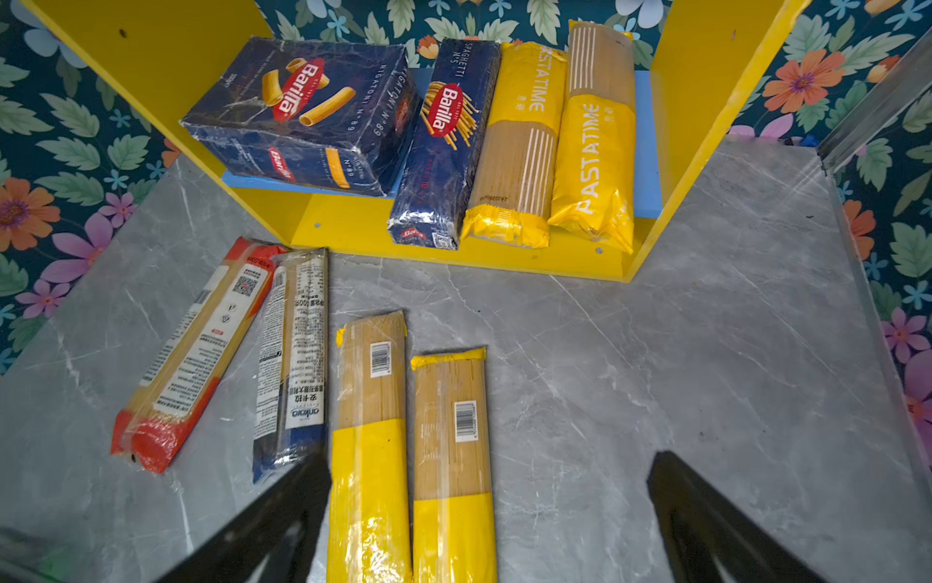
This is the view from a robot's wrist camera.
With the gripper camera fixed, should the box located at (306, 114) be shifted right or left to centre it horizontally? Right.
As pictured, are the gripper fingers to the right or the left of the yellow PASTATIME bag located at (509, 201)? Left.
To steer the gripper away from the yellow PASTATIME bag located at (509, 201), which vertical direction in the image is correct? Down.
